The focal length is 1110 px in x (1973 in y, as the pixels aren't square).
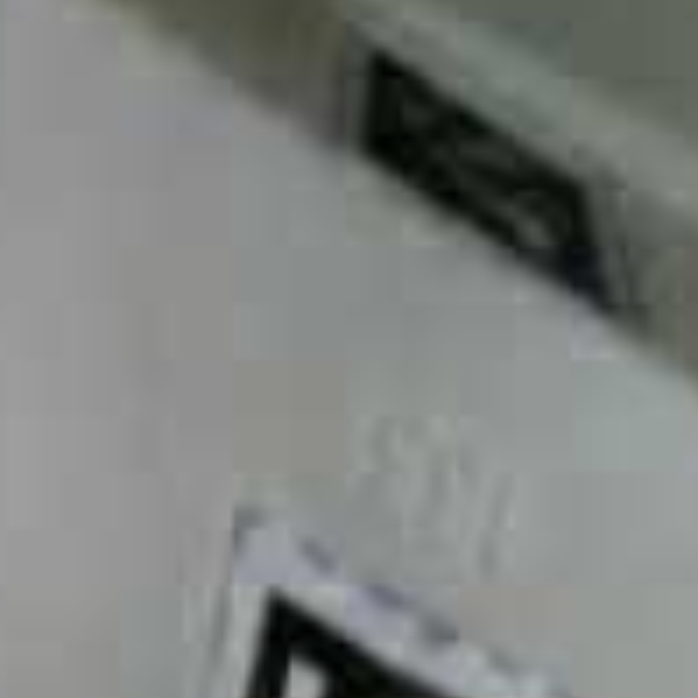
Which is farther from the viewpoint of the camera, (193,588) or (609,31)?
(609,31)

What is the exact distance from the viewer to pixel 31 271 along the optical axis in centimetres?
7.4

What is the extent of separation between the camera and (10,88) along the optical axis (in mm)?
71

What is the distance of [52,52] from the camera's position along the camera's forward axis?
0.071m

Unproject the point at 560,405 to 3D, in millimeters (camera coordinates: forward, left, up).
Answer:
(75, -14, -2)

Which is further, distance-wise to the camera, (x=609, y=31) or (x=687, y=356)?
(x=609, y=31)

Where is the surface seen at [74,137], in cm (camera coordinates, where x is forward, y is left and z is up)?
(7.2, 1.7, 0.7)

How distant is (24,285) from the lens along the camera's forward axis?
0.242 ft

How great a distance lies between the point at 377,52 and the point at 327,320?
0.022m

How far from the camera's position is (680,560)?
7.7 cm

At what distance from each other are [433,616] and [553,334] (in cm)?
1.4

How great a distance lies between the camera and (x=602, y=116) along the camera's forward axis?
0.342 ft

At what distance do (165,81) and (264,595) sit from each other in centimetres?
2.1

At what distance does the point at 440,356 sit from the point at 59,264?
0.025 metres

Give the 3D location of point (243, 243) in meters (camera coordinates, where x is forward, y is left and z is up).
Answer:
(0.073, 0.007, 0.004)

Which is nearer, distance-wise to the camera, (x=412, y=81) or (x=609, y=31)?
(x=412, y=81)

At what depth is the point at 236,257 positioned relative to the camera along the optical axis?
73 millimetres

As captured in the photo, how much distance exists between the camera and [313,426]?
0.248 ft

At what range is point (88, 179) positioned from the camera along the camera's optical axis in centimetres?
7.2

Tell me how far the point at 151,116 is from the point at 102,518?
0.053 ft
